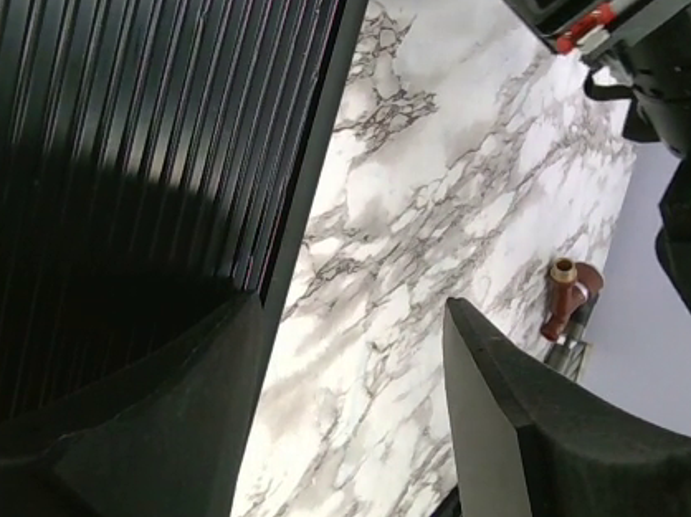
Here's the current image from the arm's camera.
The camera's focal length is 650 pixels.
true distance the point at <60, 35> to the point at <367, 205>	21.7 centimeters
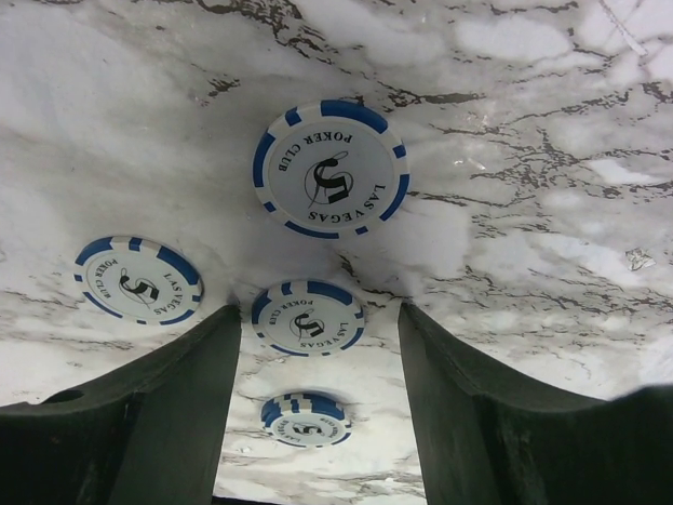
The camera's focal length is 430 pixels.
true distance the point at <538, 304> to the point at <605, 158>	5.7 centimeters
